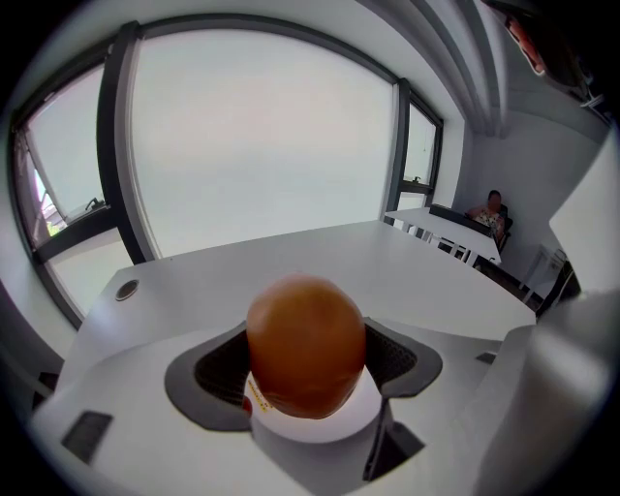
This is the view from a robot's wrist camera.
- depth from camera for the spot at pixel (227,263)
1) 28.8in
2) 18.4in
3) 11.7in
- 3) 11.7in
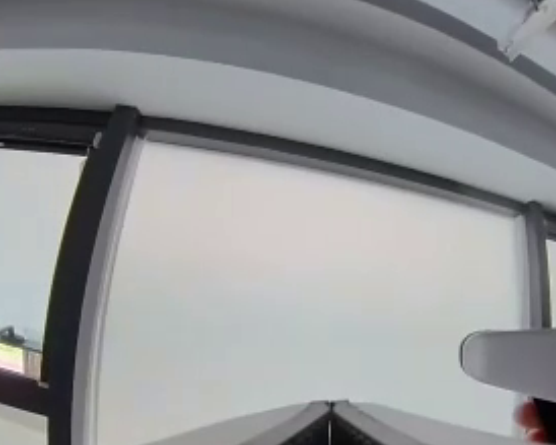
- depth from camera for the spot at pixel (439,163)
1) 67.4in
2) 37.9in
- 2) 37.9in
